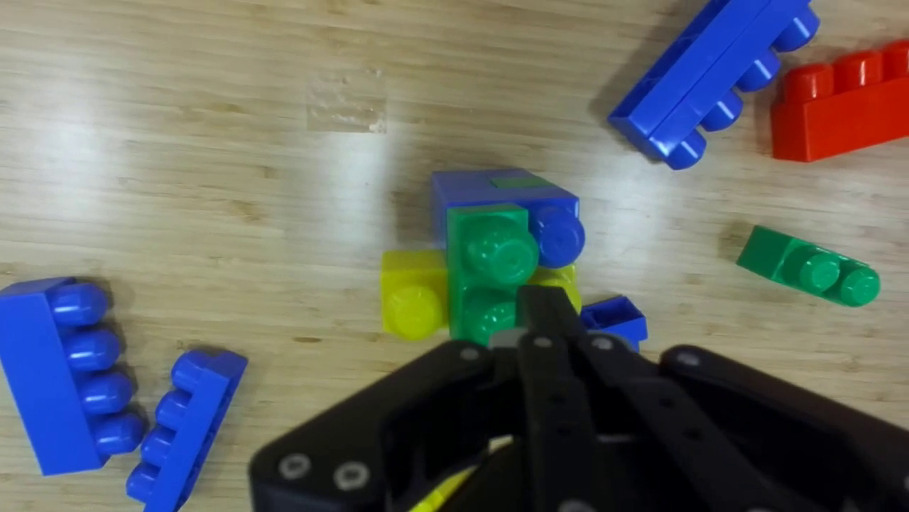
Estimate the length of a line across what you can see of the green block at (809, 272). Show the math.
Physical size ~ 3.0 cm
Edge pixels: (803, 291), (818, 246)
Size in pixels = sqrt((818 - 803)**2 + (291 - 246)**2) = 47 px
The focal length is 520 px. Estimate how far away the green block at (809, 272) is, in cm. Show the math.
Depth = focal length * physical size / size in pixels = 520 * 3.0 / 47 = 33.2 cm
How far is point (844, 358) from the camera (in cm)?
40.5
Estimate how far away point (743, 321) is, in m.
0.388
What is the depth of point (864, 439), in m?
0.095
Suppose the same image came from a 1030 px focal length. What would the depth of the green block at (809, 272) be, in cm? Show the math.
Depth = focal length * physical size / size in pixels = 1030 * 3.0 / 47 = 65.7 cm
